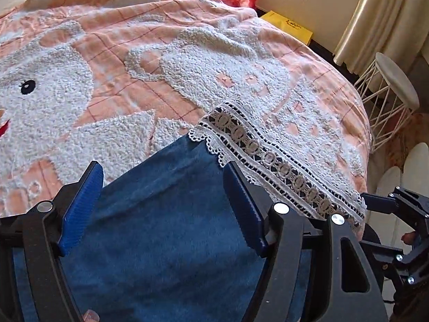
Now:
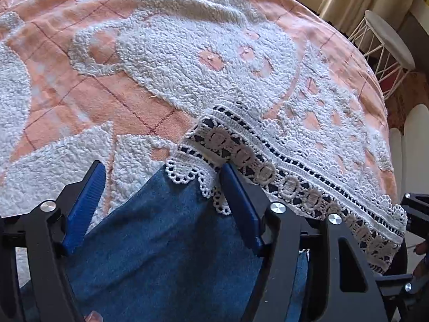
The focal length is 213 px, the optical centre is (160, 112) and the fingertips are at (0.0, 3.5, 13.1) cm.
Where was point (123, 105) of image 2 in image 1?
[163, 100]
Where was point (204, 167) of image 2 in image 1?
[212, 134]
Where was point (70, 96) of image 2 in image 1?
[124, 91]
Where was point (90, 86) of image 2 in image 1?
[140, 86]
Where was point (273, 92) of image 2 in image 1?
[266, 107]
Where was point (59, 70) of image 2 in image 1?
[116, 72]
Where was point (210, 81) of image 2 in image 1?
[222, 93]
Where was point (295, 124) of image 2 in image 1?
[279, 128]
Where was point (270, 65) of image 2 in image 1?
[267, 89]
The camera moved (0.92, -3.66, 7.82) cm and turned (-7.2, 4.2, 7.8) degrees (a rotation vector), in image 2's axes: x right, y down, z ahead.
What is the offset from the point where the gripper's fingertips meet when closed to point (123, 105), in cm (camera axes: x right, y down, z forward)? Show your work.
In image 1: (163, 100)
Lens distortion: small
Corrected for the turn = (163, 100) rotated by (7.2, -4.2, -7.8) degrees = (144, 74)
Disparity in y = 74 - 105 = -31 px
Pixels from centre = 74 - 112 = -38 px
Depth = (focal length * move down - pixels from centre * move ahead) / disparity = (213 * (-3.66) - (-38) * 7.82) / (-31) = (-779.58 - (-297.16)) / (-31) = -482.42 / (-31) = 15.6 cm
Right of the camera = (x - centre x) * depth / focal length = (123 - 160) * 15.6 / 213 = -2.7 cm
Down from the camera = (y - centre y) * depth / focal length = (105 - 112) * 15.6 / 213 = -0.5 cm
Offset = (right, down, depth) - fingertips = (-2.7, -0.5, 15.6) - (0.0, 3.5, 13.1) = (-2.7, -4.0, 2.5) cm
If I closed now, would that point be between the fingertips? no
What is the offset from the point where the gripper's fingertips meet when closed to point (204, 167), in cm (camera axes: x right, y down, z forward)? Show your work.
In image 1: (212, 134)
Lens distortion: small
Corrected for the turn = (212, 134) rotated by (7.2, -4.2, -7.8) degrees = (196, 101)
Disparity in y = 101 - 167 = -66 px
Pixels from centre = 101 - 112 = -11 px
Depth = (focal length * move down - pixels from centre * move ahead) / disparity = (213 * (-3.66) - (-11) * 7.82) / (-66) = (-779.58 - (-86.02)) / (-66) = -693.56 / (-66) = 10.5 cm
Right of the camera = (x - centre x) * depth / focal length = (204 - 160) * 10.5 / 213 = 2.2 cm
Down from the camera = (y - centre y) * depth / focal length = (167 - 112) * 10.5 / 213 = 2.7 cm
Offset = (right, down, depth) - fingertips = (2.2, 2.7, 10.5) - (0.0, 3.5, 13.1) = (2.2, -0.8, -2.6) cm
If I closed now, would that point be between the fingertips? maybe
